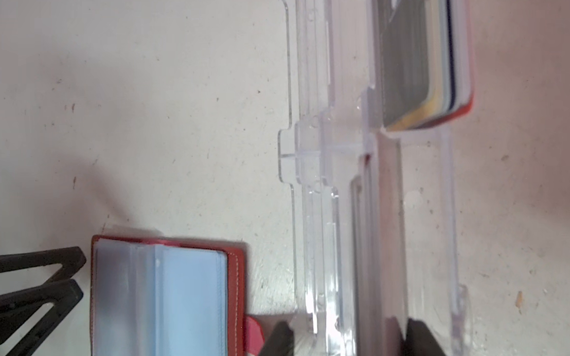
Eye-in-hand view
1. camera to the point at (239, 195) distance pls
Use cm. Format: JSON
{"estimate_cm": 24}
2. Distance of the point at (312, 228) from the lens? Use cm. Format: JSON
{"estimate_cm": 21}
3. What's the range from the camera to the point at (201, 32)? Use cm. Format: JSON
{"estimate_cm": 26}
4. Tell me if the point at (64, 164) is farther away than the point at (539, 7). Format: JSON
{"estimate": true}
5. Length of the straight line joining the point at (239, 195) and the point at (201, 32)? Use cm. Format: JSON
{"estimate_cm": 12}
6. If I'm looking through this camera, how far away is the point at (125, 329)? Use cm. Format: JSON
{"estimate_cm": 29}
